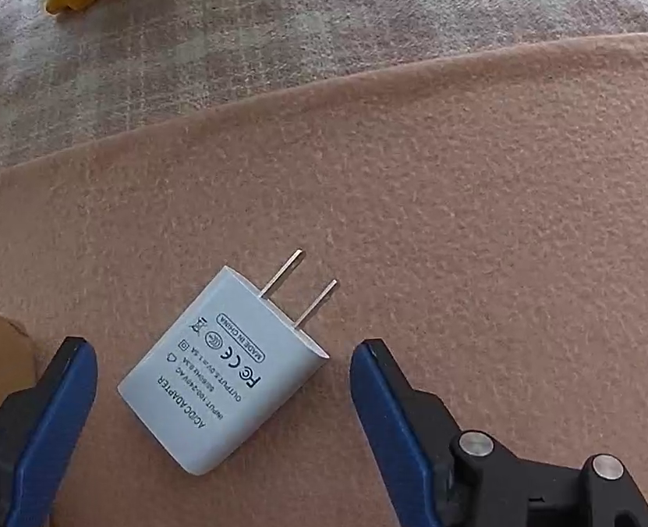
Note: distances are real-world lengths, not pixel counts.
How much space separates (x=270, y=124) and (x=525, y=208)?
8.6cm

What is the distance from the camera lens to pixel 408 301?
136 mm

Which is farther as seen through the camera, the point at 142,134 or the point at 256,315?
the point at 142,134

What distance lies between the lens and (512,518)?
0.066m

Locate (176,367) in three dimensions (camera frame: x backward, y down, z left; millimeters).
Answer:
(-118, 27, 37)

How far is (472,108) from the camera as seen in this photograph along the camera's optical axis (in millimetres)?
145

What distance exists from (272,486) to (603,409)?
10.0 cm

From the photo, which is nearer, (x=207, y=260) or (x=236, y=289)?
(x=236, y=289)

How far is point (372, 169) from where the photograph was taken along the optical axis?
14.6 centimetres

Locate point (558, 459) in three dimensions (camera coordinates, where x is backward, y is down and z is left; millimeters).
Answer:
(-120, 56, -70)

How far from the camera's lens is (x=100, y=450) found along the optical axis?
13.7cm

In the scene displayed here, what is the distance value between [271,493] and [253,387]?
0.129 feet

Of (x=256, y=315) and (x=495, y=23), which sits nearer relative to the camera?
(x=256, y=315)

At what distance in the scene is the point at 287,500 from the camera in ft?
0.419

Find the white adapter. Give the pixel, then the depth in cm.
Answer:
(227, 368), 11.6 cm

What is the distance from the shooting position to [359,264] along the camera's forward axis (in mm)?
140

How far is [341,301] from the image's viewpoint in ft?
0.454

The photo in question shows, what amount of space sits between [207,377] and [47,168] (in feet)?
0.371
